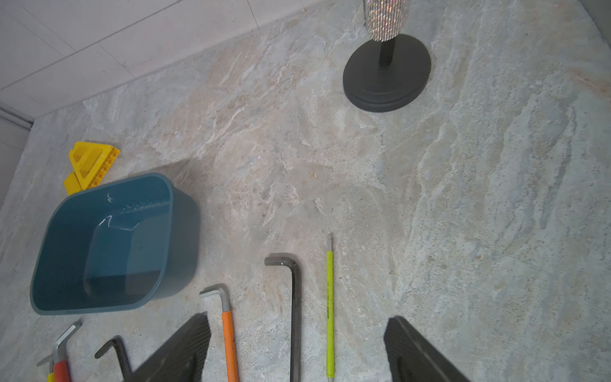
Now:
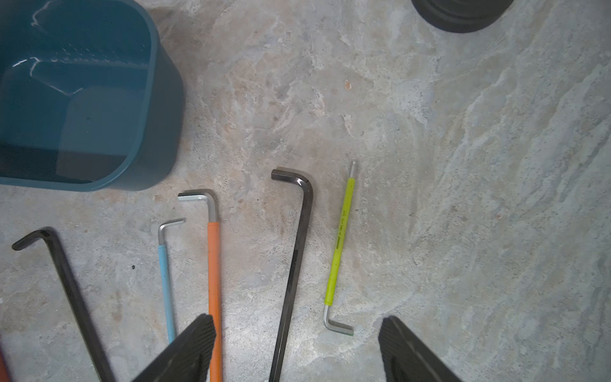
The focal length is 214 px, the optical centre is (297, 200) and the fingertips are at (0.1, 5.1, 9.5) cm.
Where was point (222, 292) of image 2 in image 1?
[240, 375]
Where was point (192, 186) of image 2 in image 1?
[209, 283]
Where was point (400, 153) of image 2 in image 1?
[367, 219]
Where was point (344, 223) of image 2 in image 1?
[329, 292]
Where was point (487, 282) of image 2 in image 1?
[489, 329]
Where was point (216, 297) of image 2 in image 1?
[234, 380]
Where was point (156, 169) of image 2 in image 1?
[181, 275]
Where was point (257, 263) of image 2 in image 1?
[265, 343]
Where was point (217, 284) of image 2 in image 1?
[234, 368]
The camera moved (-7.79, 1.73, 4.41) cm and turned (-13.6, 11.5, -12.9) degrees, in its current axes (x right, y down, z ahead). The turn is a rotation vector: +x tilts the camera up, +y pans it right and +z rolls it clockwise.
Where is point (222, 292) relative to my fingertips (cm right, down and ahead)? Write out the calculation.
In image 1: (240, 375)
Lens distortion: small
With the camera's turn undone = (240, 375) rotated by (13.6, -11.5, 12.9) degrees = (172, 294)
Parallax in x = 172 - 222 = -50 px
Pixels from centre = 172 - 297 = -125 px
Depth = (focal length × move right - pixels from centre × move ahead) / parallax = (214 × (-7.79) - (-125) × 4.41) / (-50) = (-1667.06 - (-551.25)) / (-50) = -1115.81 / (-50) = 22.3 cm
Right of the camera ≈ -7.7 cm
Down from the camera ≈ 8.9 cm
From the fingertips = (right, down, depth) - fingertips = (-7.7, 8.9, 22.3) - (0.1, 5.1, 9.5) = (-7.8, 3.8, 12.8) cm
Is that point where the fingertips would close? no
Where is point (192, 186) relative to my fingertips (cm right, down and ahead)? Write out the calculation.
In image 1: (209, 283)
Lens distortion: small
With the camera's turn undone = (209, 283) rotated by (13.6, -11.5, 12.9) degrees = (148, 207)
Parallax in x = 148 - 192 = -44 px
Pixels from centre = 148 - 297 = -149 px
Depth = (focal length × move right - pixels from centre × move ahead) / parallax = (214 × (-7.79) - (-149) × 4.41) / (-44) = (-1667.06 - (-657.09)) / (-44) = -1009.97 / (-44) = 23.0 cm
Right of the camera = (x - centre x) × depth / focal length = (192 - 297) × 23.0 / 214 = -11.3 cm
Down from the camera = (y - centre y) × depth / focal length = (186 - 200) × 23.0 / 214 = -1.5 cm
From the fingertips = (right, down, depth) - fingertips = (-11.3, -1.5, 23.0) - (0.1, 5.1, 9.5) = (-11.4, -6.6, 13.5) cm
Is that point where the fingertips would close? no
